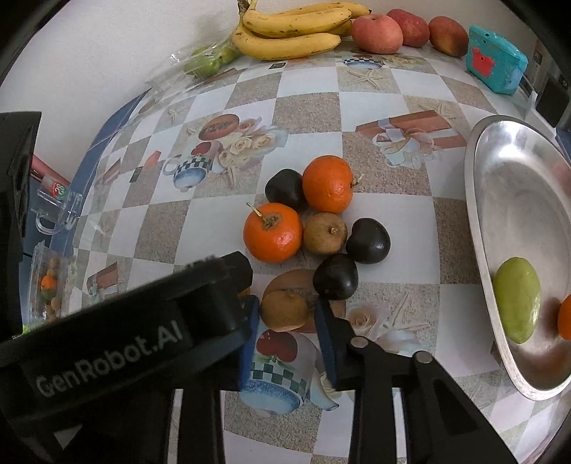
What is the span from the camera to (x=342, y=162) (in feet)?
0.40

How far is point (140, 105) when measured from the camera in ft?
1.13

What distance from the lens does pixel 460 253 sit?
0.358 ft

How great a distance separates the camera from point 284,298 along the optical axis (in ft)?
0.39

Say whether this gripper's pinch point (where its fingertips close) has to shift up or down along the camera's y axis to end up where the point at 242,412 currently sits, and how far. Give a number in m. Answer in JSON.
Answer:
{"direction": "down", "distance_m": 0.077}

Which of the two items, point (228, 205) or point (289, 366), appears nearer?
point (289, 366)

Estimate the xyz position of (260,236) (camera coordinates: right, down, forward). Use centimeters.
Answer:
(-1.3, -0.5, 12.0)

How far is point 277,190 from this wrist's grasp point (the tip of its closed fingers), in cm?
7.2

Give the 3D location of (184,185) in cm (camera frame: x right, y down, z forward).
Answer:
(-9.9, -5.9, 19.4)

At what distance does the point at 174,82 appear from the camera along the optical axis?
30.8 centimetres

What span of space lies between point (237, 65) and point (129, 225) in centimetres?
29.7

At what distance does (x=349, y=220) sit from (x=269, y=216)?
54 mm

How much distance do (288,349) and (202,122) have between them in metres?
0.25

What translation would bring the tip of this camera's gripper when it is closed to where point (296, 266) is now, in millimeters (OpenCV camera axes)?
(7, -23, 9)

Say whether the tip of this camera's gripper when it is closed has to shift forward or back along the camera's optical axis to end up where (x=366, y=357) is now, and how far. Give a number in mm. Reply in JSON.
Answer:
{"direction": "back", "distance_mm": 62}

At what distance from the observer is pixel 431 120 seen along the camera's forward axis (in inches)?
5.55

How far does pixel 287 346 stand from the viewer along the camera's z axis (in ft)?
0.41

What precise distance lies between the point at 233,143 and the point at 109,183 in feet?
0.80

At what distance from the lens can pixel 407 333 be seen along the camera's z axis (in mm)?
107

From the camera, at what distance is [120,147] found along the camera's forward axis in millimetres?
280

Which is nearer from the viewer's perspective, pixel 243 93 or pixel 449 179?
pixel 449 179

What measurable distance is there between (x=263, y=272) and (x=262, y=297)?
1.6 centimetres

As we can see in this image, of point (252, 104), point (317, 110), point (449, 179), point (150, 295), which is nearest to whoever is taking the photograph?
point (150, 295)

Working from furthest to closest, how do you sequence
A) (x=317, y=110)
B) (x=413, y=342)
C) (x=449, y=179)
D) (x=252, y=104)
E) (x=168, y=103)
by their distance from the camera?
(x=168, y=103)
(x=252, y=104)
(x=317, y=110)
(x=449, y=179)
(x=413, y=342)

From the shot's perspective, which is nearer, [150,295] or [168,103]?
[150,295]

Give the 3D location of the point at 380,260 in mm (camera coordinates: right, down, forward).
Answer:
(54, 8, 116)

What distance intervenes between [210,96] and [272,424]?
361mm
